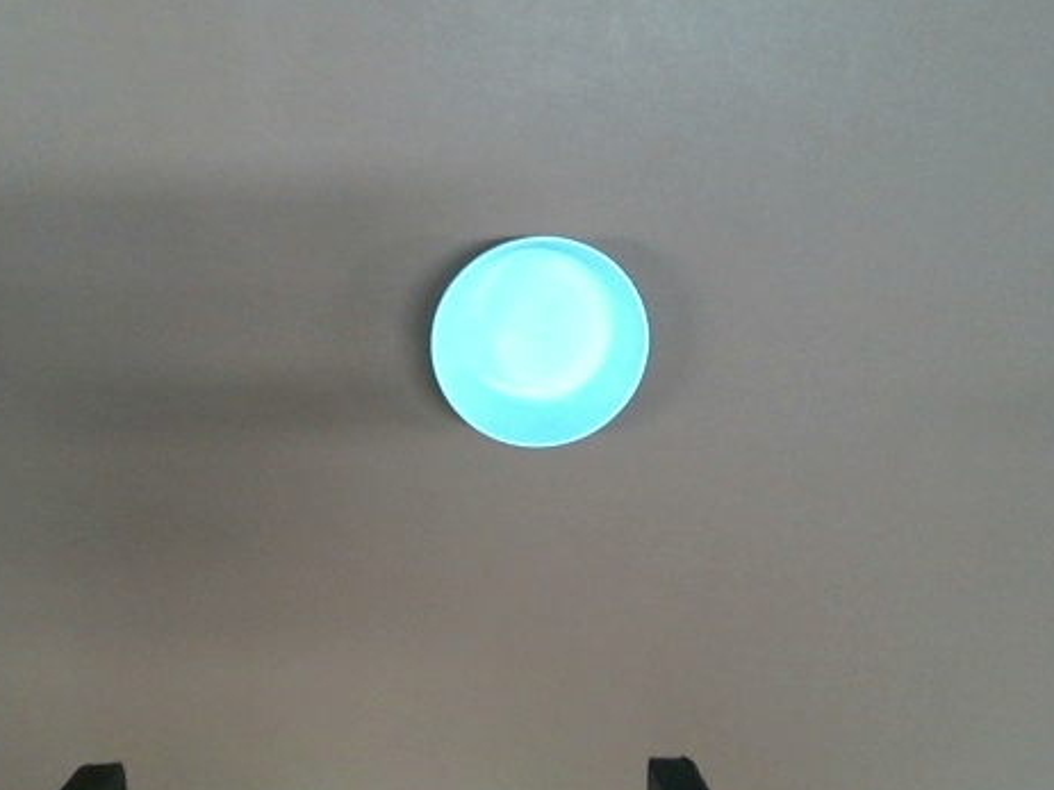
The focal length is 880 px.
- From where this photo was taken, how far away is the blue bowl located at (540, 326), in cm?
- 51.9 cm
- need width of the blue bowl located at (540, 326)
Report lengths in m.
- 0.122 m
